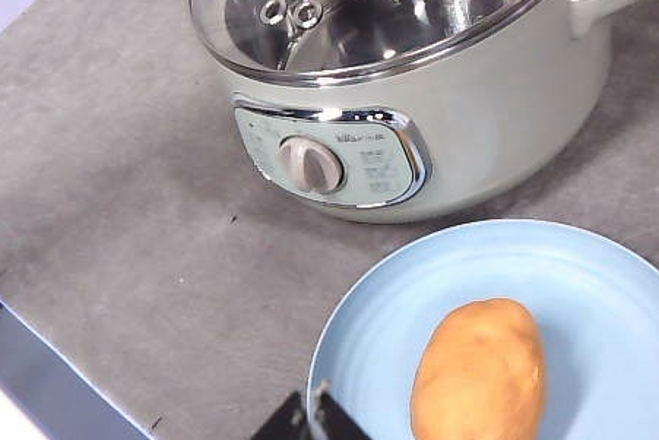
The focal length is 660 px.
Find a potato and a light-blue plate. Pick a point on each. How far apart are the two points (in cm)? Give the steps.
Potato: at (478, 392), depth: about 29.7 cm
Light-blue plate: at (630, 430), depth: about 32.1 cm
Offset across the image: about 8.2 cm
Depth offset = 32.1 - 29.7 = 2.4 cm
Straight-line distance = sqrt(offset across the image^2 + depth offset^2) = sqrt(8.2^2 + 2.4^2) = 8.5 cm
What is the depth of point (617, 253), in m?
0.353
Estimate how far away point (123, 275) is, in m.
0.497
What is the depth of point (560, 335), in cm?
35.7
